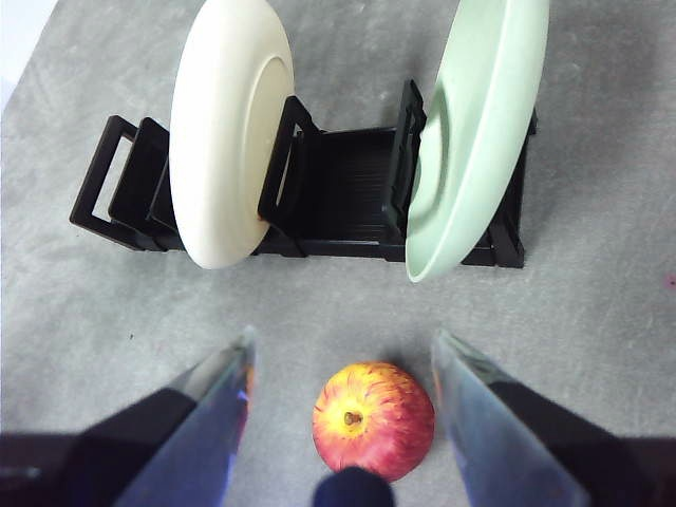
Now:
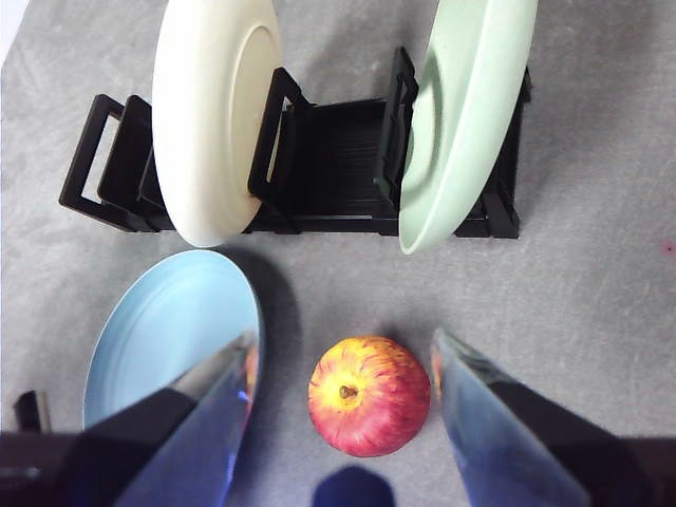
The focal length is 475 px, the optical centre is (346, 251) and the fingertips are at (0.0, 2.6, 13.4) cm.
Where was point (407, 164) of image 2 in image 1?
[414, 192]
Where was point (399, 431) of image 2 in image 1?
[403, 459]
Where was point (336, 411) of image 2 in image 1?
[340, 437]
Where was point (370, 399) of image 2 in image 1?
[374, 426]
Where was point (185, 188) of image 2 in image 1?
[197, 210]
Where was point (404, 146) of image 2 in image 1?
[411, 175]
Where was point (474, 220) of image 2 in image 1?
[481, 249]
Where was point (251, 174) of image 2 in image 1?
[261, 198]
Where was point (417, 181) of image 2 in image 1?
[425, 208]
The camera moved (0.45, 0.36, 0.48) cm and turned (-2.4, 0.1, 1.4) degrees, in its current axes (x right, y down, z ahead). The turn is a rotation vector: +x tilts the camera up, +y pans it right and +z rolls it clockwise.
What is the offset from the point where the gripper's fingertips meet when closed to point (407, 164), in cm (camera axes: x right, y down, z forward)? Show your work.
Match in image 1: (414, 192)
Lens distortion: small
Corrected for the turn = (414, 192) rotated by (2.4, -0.1, -1.4) degrees = (412, 170)
Parallax in y = 170 − 164 = 6 px, too small to triangulate
Depth ≈ 35.5 cm
Right of the camera = (x − centre x) × depth ÷ focal length = (407 − 346) × 35.5 ÷ 475 = 4.6 cm
Down from the camera = (y − centre y) × depth ÷ focal length = (164 − 251) × 35.5 ÷ 475 = -6.5 cm
Offset = (right, down, depth) − fingertips = (4.6, -6.5, 35.5) − (0.0, 2.6, 13.4) = (4.6, -9.1, 22.1) cm
Between the fingers? no
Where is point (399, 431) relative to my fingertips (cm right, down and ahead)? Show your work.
Match in image 1: (403, 459)
Lens distortion: small
Corrected for the turn = (403, 459) rotated by (2.4, -0.1, -1.4) degrees = (406, 434)
Parallax in x = 406 − 399 = 7 px, too small to triangulate
Depth ≈ 26.7 cm
Right of the camera = (x − centre x) × depth ÷ focal length = (399 − 346) × 26.7 ÷ 475 = 3.0 cm
Down from the camera = (y − centre y) × depth ÷ focal length = (431 − 251) × 26.7 ÷ 475 = 10.1 cm
Offset = (right, down, depth) − fingertips = (3.0, 10.1, 26.7) − (0.0, 2.6, 13.4) = (3.0, 7.5, 13.3) cm
Between the fingers? no
